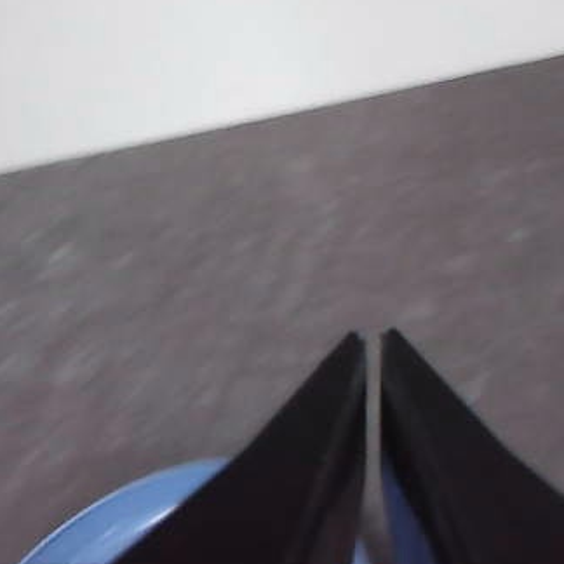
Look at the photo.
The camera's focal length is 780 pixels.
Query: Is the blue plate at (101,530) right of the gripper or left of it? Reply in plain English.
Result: The blue plate at (101,530) is positioned to the gripper's left.
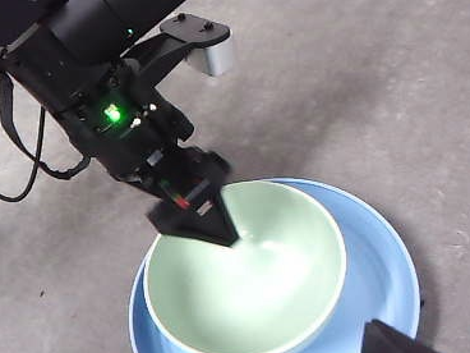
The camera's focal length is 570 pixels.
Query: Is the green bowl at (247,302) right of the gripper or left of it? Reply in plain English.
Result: The green bowl at (247,302) is positioned to the gripper's right.
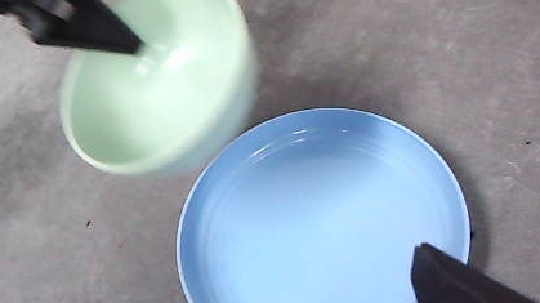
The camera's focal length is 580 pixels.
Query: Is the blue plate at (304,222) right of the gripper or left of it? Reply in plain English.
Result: The blue plate at (304,222) is positioned to the gripper's right.
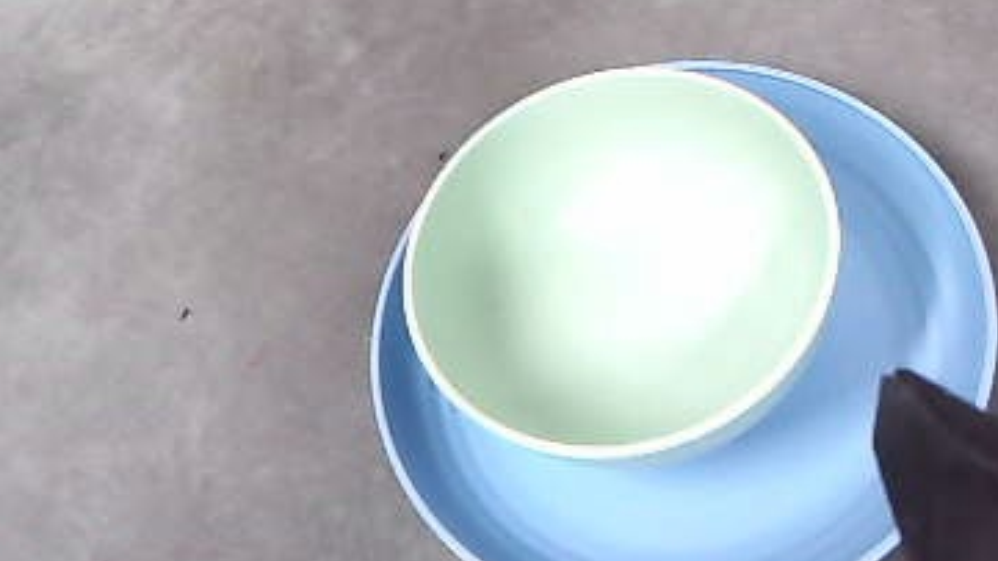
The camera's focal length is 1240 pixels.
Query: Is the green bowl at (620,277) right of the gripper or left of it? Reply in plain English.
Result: The green bowl at (620,277) is positioned to the gripper's right.
